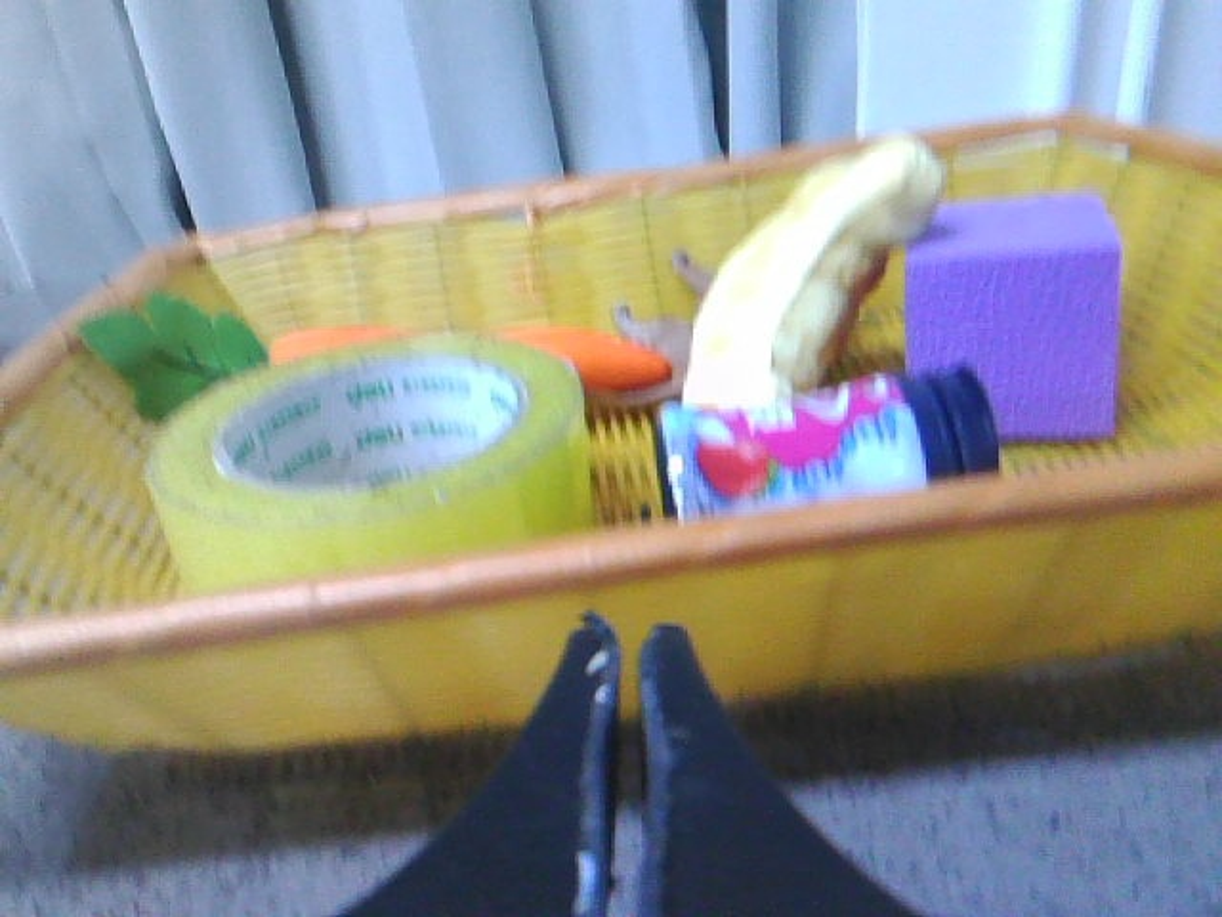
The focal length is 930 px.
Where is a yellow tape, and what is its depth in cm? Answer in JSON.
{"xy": [422, 447], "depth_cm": 29.9}
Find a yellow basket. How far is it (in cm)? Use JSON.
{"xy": [1079, 553], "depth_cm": 17.0}
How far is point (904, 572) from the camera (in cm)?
16.9
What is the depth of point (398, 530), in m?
0.204
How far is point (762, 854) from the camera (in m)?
0.068
